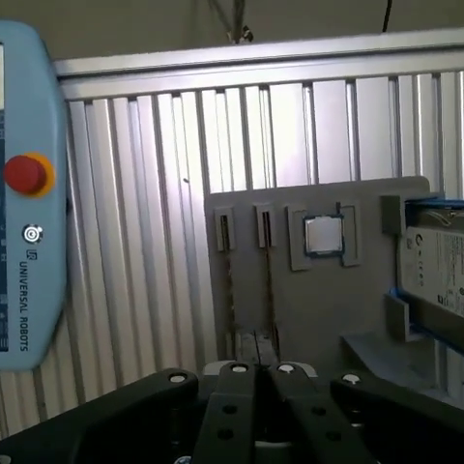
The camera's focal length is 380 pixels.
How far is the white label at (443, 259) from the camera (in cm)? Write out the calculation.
Real size: about 5.8 cm
Edge pixels: (442, 308), (444, 231)
Size in pixels = sqrt((444 - 442)^2 + (308 - 231)^2) = 77 px
Distance = focal length * real size / size in pixels = 380 * 5.8 / 77 = 28.6 cm
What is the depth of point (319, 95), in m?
0.344
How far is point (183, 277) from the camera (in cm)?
36.0
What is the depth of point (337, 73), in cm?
34.2
